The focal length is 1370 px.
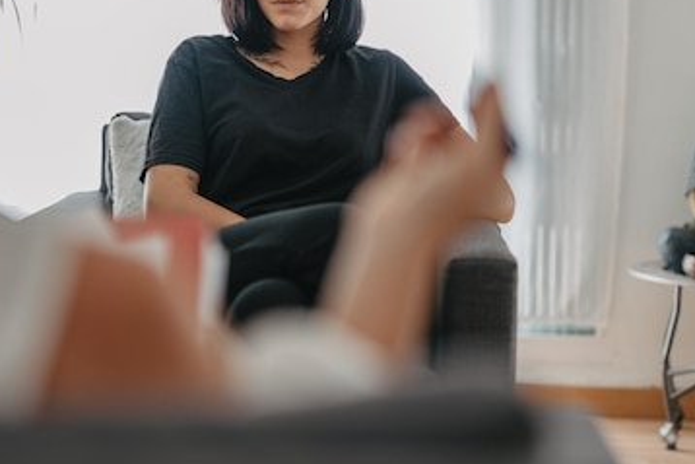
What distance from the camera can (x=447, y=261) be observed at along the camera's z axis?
215cm

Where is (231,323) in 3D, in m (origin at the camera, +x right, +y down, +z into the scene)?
(-0.17, 0.14, 2.07)

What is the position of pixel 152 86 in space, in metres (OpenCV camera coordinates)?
(-0.54, -0.40, 3.76)

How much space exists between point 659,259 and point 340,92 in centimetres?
141

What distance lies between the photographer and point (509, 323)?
2161 mm

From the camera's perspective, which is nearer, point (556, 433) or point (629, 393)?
point (556, 433)

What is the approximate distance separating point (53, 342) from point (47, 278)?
2 cm

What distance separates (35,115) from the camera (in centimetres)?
377

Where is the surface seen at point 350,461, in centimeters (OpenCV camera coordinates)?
(0, 8, 46)

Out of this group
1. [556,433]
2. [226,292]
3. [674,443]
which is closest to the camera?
[556,433]

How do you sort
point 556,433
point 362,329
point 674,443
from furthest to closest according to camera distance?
1. point 674,443
2. point 362,329
3. point 556,433

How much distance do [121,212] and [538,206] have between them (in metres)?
1.28

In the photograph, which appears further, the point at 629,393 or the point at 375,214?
the point at 629,393

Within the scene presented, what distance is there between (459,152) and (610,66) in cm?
296

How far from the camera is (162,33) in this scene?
3.74 metres

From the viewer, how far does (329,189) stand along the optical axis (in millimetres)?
2521

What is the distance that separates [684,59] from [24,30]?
1.78 metres

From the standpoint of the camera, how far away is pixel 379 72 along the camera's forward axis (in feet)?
8.75

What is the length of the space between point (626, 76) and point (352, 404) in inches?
130

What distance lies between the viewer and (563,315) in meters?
3.75

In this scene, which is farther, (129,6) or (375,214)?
(129,6)

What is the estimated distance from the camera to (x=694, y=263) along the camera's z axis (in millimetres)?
3243

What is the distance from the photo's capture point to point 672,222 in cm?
372
